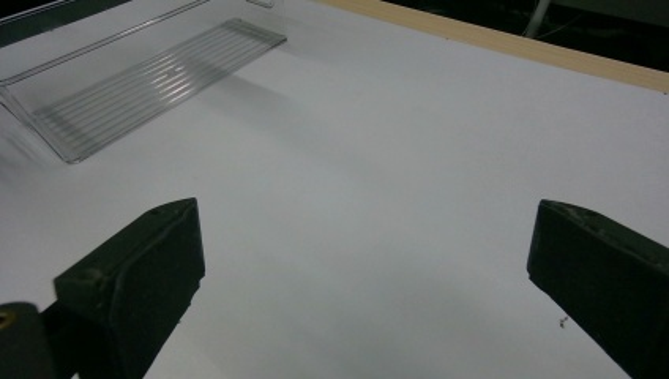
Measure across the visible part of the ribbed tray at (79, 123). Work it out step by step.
Real span ≈ 24.4 cm
Edge pixels: (48, 140), (275, 33)
Apparent span = √((275 - 48)² + (140 - 33)²) = 251 px
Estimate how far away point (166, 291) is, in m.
0.071
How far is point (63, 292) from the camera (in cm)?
5.6
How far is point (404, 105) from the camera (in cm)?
30.2
